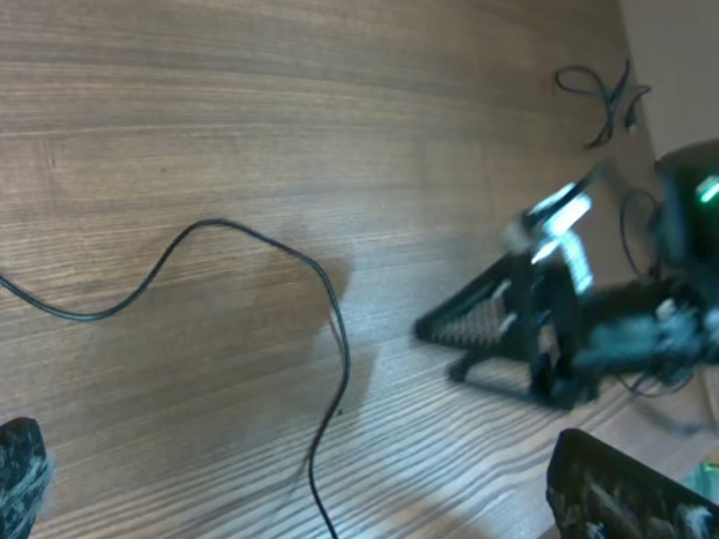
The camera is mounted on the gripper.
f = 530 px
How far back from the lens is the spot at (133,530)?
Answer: That's 12.1 in.
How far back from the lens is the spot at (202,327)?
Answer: That's 13.9 in.
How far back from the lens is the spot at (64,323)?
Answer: That's 11.7 in.
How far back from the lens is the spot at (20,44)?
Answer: That's 11.8 in.
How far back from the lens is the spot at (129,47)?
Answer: That's 13.6 in.
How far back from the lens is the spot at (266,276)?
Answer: That's 15.5 in.
